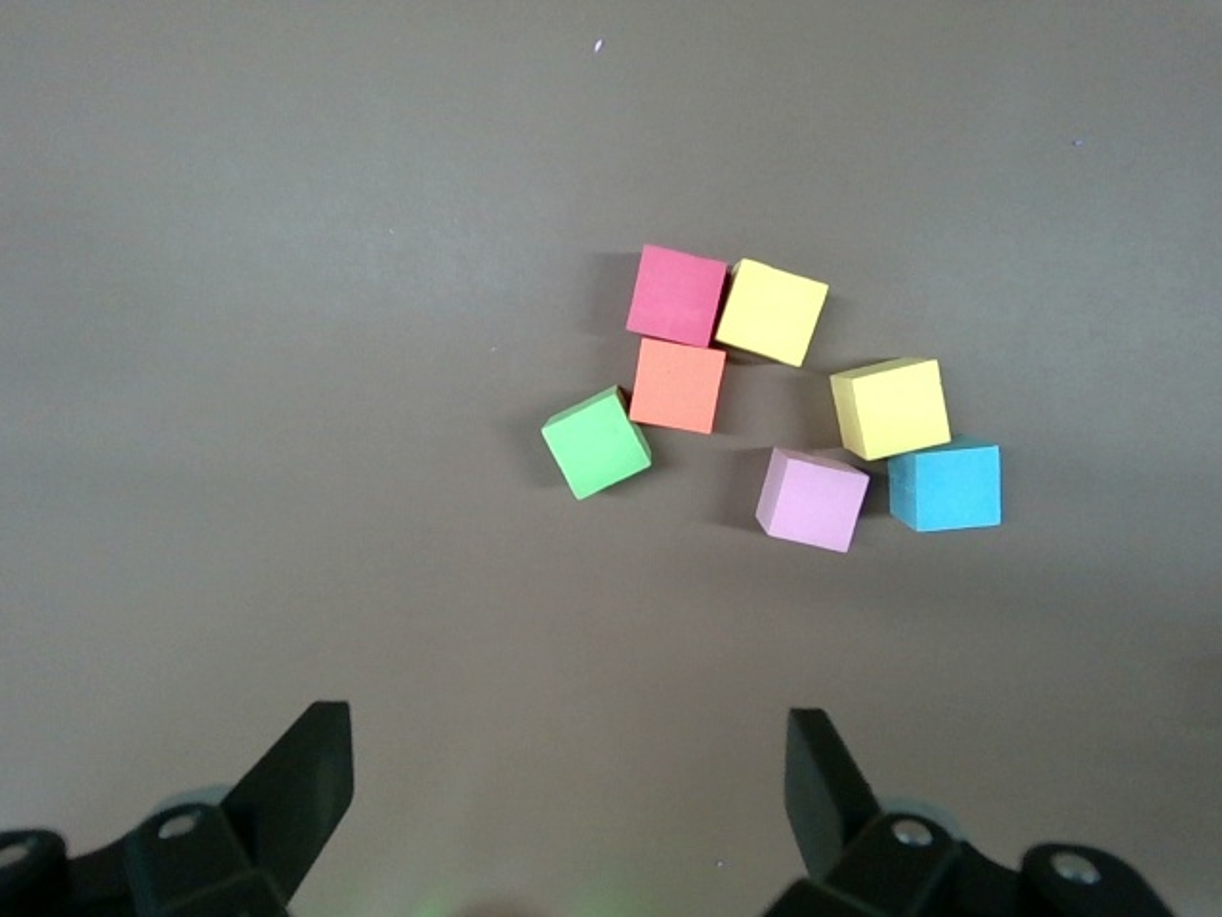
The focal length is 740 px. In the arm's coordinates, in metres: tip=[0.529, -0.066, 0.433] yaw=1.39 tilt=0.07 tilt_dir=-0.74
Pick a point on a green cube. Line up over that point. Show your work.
Green cube: at (596, 444)
Going straight down, the gripper lands at: (622, 473)
Error right in the image ≈ -0.018 m
Error up in the image ≈ 0.022 m
Image right, in the arm's axes = (cos(yaw), sin(yaw)) = (cos(1.39), sin(1.39)) = (0.180, 0.984)
Image up, in the arm's axes = (-sin(yaw), cos(yaw)) = (-0.984, 0.180)
Move = error right * image right + error up * image up = -0.018 * (0.180, 0.984) + 0.022 * (-0.984, 0.180) = (-0.025, -0.014) m
New position = tip + move = (0.529, -0.066) + (-0.025, -0.014) = (0.504, -0.080) m
Distance to move = sqrt((-0.025)^2 + (-0.014)^2) = 0.029 m
Lined up to begin with (within 0.02 m)? 0.029 >= 0.02, so no
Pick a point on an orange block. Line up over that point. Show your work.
Orange block: at (676, 386)
Going straight down, the gripper lands at: (622, 473)
Error right in the image ≈ 0.039 m
Error up in the image ≈ 0.063 m
Image right, in the arm's axes = (cos(yaw), sin(yaw)) = (cos(1.39), sin(1.39)) = (0.180, 0.984)
Image up, in the arm's axes = (-sin(yaw), cos(yaw)) = (-0.984, 0.180)
Move = error right * image right + error up * image up = 0.039 * (0.180, 0.984) + 0.063 * (-0.984, 0.180) = (-0.055, 0.050) m
New position = tip + move = (0.529, -0.066) + (-0.055, 0.050) = (0.474, -0.016) m
Distance to move = sqrt((-0.055)^2 + 0.050^2) = 0.074 m
Lined up to begin with (within 0.02 m)? 0.074 >= 0.02, so no
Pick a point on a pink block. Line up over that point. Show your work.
Pink block: at (812, 495)
Going straight down, the gripper lands at: (622, 473)
Error right in the image ≈ 0.137 m
Error up in the image ≈ -0.018 m
Image right, in the arm's axes = (cos(yaw), sin(yaw)) = (cos(1.39), sin(1.39)) = (0.180, 0.984)
Image up, in the arm's axes = (-sin(yaw), cos(yaw)) = (-0.984, 0.180)
Move = error right * image right + error up * image up = 0.137 * (0.180, 0.984) + (-0.018) * (-0.984, 0.180) = (0.042, 0.132) m
New position = tip + move = (0.529, -0.066) + (0.042, 0.132) = (0.571, 0.066) m
Distance to move = sqrt(0.042^2 + 0.132^2) = 0.139 m
Lined up to begin with (within 0.02 m)? 0.139 >= 0.02, so no
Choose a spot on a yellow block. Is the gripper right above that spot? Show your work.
Yellow block: at (888, 402)
Going straight down, the gripper lands at: (622, 473)
Error right in the image ≈ 0.189 m
Error up in the image ≈ 0.050 m
Image right, in the arm's axes = (cos(yaw), sin(yaw)) = (cos(1.39), sin(1.39)) = (0.180, 0.984)
Image up, in the arm's axes = (-sin(yaw), cos(yaw)) = (-0.984, 0.180)
Move = error right * image right + error up * image up = 0.189 * (0.180, 0.984) + 0.050 * (-0.984, 0.180) = (-0.015, 0.195) m
New position = tip + move = (0.529, -0.066) + (-0.015, 0.195) = (0.514, 0.129) m
Distance to move = sqrt((-0.015)^2 + 0.195^2) = 0.196 m
Lined up (within 0.02 m)? 0.196 >= 0.02, so no
